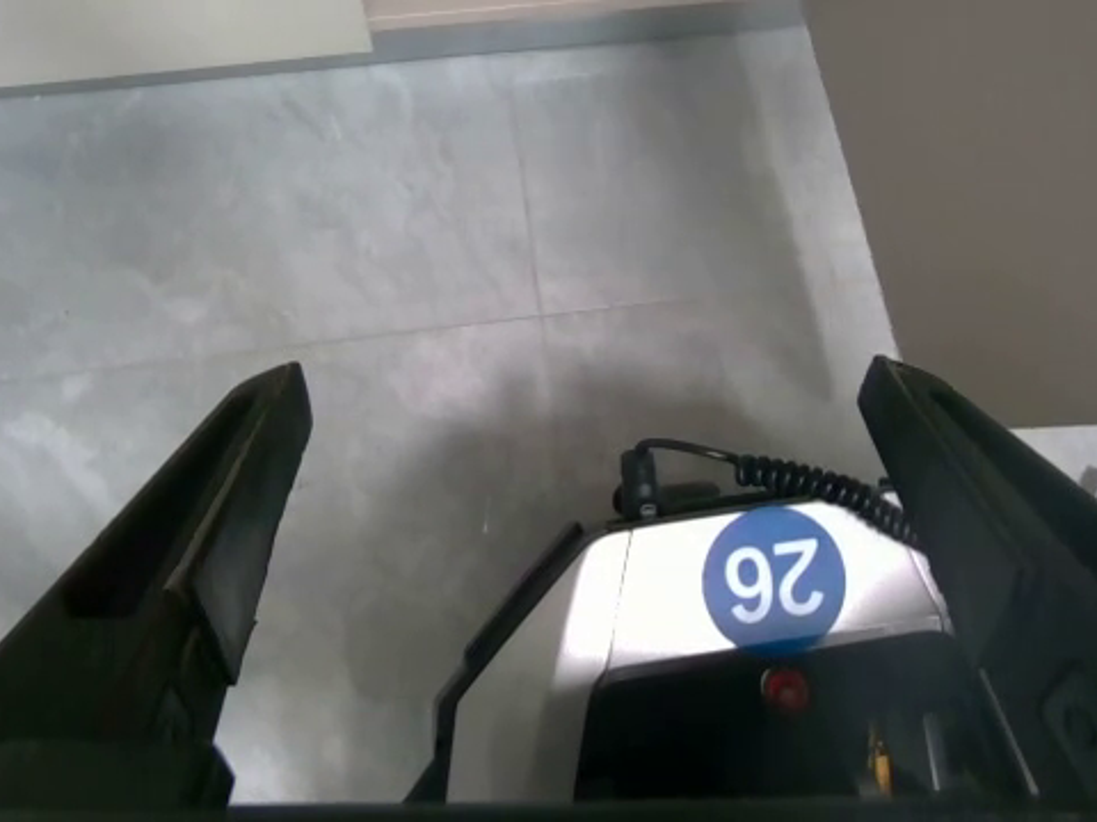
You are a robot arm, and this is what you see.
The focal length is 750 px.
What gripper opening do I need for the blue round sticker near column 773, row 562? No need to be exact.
About 9cm
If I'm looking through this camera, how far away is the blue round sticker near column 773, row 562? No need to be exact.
About 47cm
